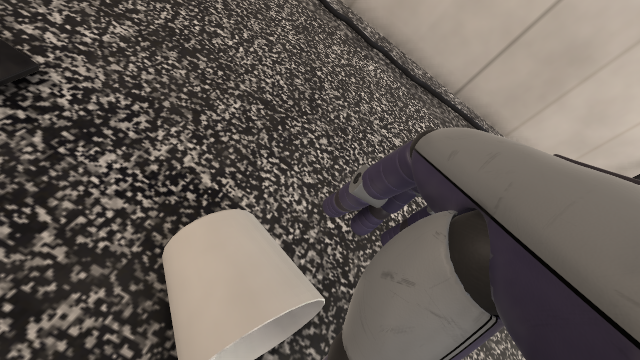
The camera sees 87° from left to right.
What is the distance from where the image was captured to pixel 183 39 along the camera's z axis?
1.452 feet

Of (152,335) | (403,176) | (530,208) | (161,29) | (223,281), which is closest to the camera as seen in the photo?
(530,208)

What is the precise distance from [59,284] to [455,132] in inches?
10.77

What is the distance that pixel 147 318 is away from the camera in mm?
253

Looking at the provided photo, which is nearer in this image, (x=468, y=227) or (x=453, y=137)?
(x=468, y=227)

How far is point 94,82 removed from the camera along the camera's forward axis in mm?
339

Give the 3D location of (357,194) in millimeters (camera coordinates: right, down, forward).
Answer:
(20, 8, 177)

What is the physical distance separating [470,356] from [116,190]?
42.2 centimetres

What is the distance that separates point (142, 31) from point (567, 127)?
3.161 ft

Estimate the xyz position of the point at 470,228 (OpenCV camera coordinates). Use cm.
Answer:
(3.4, 1.1, 7.7)

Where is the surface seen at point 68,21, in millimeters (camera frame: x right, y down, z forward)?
(-269, -169, 362)

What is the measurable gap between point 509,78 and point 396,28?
1.001 ft

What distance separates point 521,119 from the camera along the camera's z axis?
89.0 centimetres

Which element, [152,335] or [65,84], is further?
[65,84]

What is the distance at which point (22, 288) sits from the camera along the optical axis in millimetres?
225

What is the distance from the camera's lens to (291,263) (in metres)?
0.246

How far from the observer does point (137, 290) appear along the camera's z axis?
260 mm

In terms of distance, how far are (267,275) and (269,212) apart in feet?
0.495

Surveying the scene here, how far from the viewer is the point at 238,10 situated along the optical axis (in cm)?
55.0

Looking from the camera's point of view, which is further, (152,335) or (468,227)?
(152,335)

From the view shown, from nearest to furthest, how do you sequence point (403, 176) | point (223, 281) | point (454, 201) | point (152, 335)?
point (454, 201) < point (403, 176) < point (223, 281) < point (152, 335)

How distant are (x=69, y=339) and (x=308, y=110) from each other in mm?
377

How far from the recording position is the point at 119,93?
347 mm
